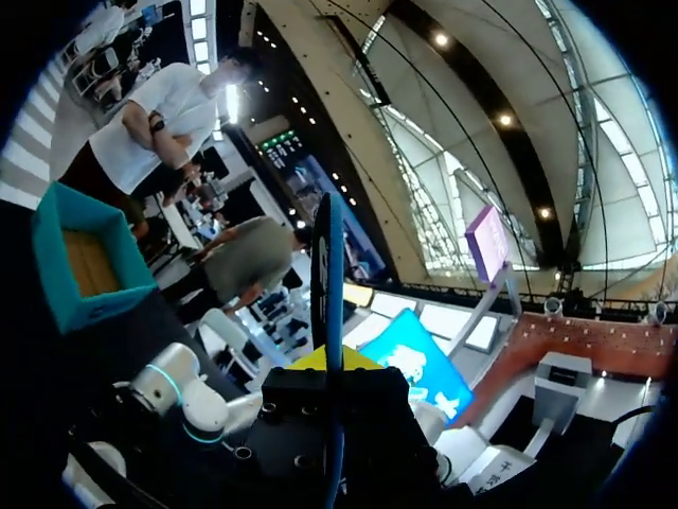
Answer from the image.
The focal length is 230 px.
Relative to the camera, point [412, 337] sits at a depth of 1.38 meters.
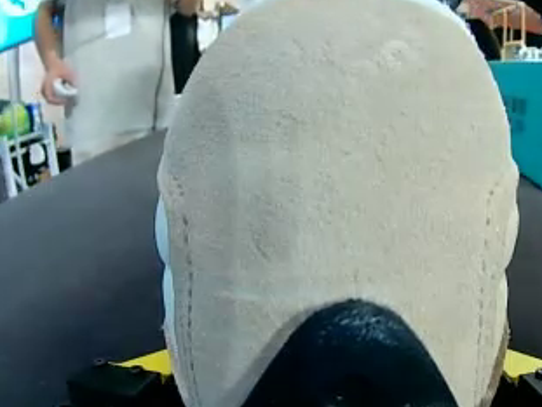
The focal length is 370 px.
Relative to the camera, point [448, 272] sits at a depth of 0.06 meters.
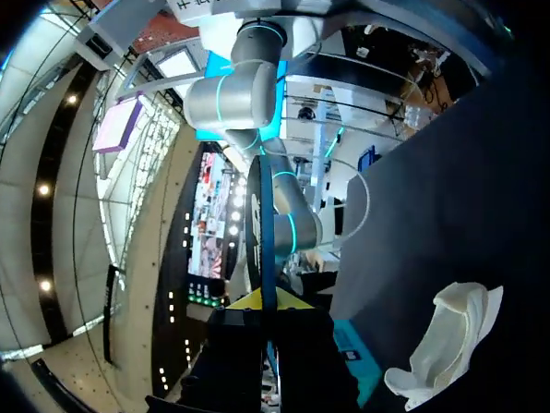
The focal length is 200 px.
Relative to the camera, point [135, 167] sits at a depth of 5.11 meters.
